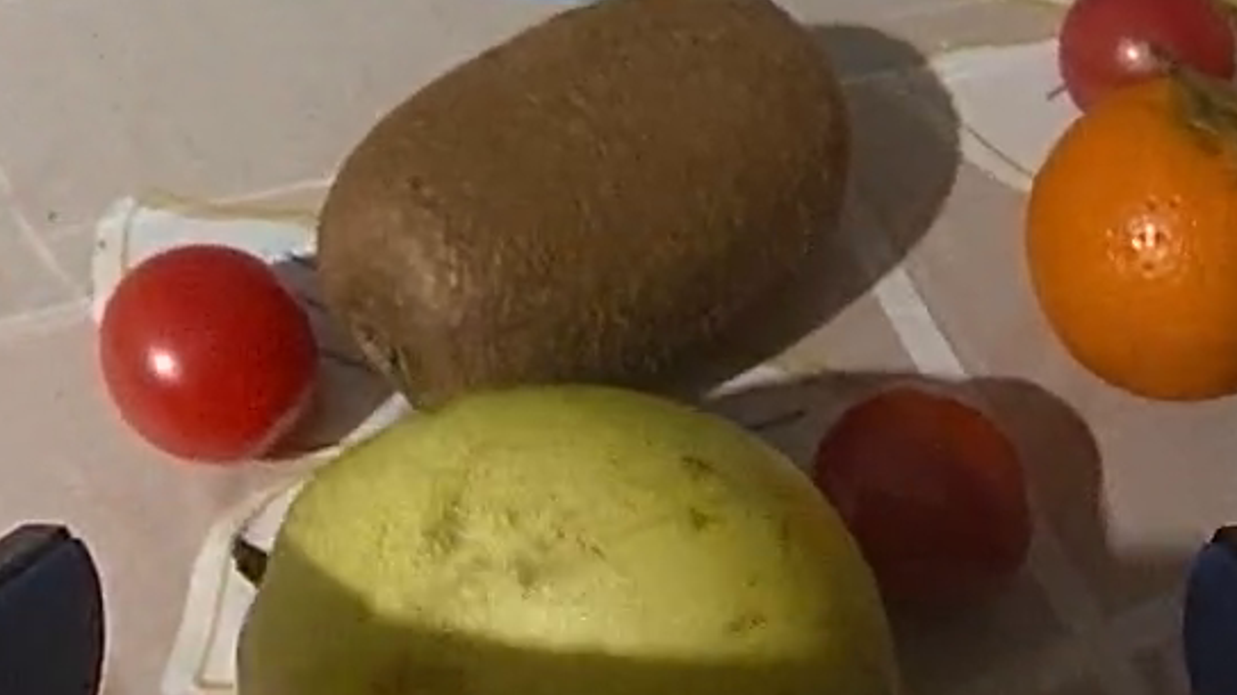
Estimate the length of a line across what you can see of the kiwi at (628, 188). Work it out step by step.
Physical span ≈ 6.4 cm
Endpoints: (325, 202), (851, 179)
Span in pixels = sqrt((851 - 325)^2 + (202 - 179)^2) = 527 px
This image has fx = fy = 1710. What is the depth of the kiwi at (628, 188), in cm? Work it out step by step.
Depth = focal length * physical span / span in pixels = 1710 * 6.4 / 527 = 20.8 cm
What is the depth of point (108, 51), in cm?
24.5
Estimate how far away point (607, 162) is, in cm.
19.6
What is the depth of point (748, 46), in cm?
20.9
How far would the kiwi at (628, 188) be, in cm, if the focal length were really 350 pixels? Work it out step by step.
Depth = focal length * physical span / span in pixels = 350 * 6.4 / 527 = 4.3 cm
